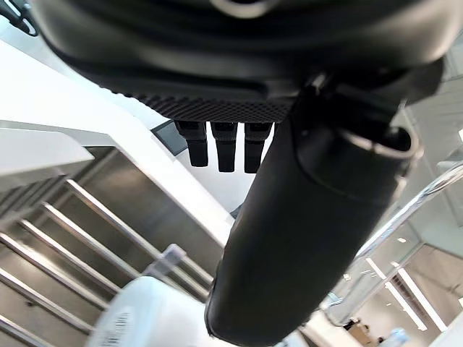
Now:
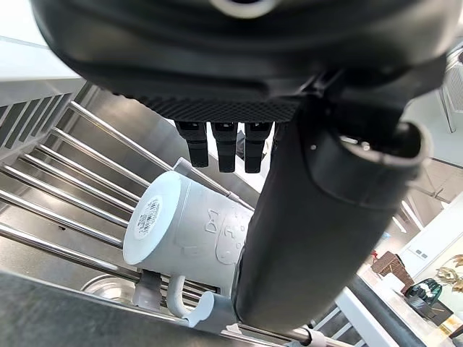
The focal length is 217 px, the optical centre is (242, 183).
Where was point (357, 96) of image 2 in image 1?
on the gripper
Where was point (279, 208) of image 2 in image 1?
on the gripper
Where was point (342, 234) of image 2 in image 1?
on the gripper
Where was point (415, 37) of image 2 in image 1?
on the gripper
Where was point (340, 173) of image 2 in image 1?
on the gripper
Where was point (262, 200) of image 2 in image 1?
on the gripper
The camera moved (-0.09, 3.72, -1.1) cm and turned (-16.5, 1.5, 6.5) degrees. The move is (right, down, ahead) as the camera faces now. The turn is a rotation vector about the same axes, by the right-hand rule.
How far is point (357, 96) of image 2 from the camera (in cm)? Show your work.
Same point in image 1: it moves with the camera, so can't triangulate
Estimated depth ≈ 4.7 cm
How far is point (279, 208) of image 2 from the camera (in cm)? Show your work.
Same point in image 1: it moves with the camera, so can't triangulate
Estimated depth ≈ 6.2 cm
